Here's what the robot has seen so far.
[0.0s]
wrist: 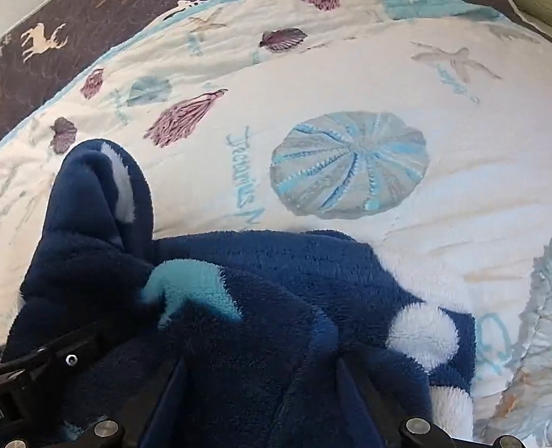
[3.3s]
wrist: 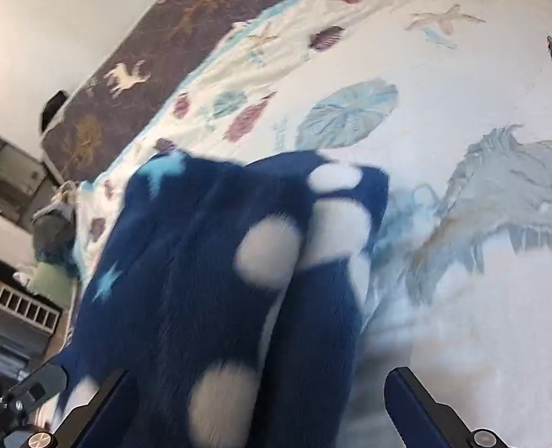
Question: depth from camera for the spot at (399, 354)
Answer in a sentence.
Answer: In camera coordinates, the spot at (399, 354) has a depth of 133 millimeters.

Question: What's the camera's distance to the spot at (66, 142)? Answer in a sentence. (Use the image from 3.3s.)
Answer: In camera coordinates, the spot at (66, 142) has a depth of 1309 millimeters.

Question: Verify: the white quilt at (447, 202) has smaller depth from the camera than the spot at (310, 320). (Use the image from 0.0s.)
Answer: No.

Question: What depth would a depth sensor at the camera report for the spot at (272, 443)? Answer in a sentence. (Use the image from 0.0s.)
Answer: The spot at (272, 443) is at a depth of 87 millimeters.

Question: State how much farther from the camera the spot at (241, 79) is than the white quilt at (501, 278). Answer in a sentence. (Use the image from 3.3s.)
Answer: Relative to the white quilt at (501, 278), the spot at (241, 79) is further back by 621 millimeters.

